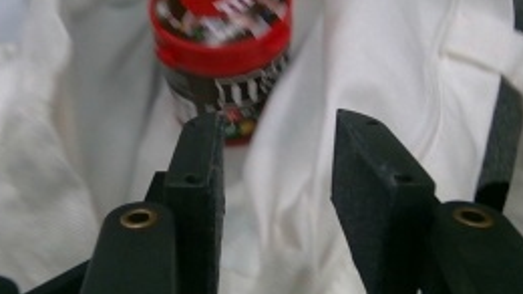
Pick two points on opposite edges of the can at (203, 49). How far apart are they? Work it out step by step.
Actual size ≈ 5.7 cm
Endpoints: (155, 49), (286, 49)
Size in the image = 286 − 155 = 131 px
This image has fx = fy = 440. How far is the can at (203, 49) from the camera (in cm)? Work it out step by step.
Distance from the camera = focal length × actual size ÷ size in the image = 440 × 5.7 ÷ 131 = 19.1 cm
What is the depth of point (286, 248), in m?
0.15
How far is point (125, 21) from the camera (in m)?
0.24
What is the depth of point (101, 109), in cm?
23.0
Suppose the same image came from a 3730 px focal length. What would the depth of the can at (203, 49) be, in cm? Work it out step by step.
Distance from the camera = focal length × actual size ÷ size in the image = 3730 × 5.7 ÷ 131 = 162.3 cm
